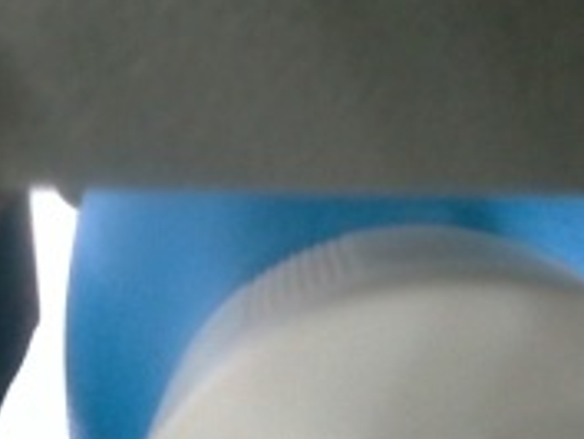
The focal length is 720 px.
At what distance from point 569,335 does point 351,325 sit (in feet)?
0.049

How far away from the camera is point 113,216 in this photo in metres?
0.076

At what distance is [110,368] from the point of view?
77mm

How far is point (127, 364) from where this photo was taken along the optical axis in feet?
0.250

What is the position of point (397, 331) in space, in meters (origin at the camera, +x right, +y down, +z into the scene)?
(0.007, 0.008, 0.054)

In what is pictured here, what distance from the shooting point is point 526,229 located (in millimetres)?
79

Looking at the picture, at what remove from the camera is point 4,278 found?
90 millimetres

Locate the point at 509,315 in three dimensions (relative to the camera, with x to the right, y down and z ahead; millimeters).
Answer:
(15, 7, 54)

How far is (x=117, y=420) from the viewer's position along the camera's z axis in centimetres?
7.7

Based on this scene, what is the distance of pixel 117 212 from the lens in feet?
0.248

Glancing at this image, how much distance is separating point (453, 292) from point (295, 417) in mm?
15

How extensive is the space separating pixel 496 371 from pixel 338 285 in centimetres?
1.5

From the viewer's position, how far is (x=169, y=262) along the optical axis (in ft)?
0.240

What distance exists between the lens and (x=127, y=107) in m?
0.053

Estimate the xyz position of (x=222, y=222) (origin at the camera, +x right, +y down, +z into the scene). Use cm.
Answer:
(-0.7, 0.0, 7.1)

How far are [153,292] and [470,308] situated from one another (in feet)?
0.110
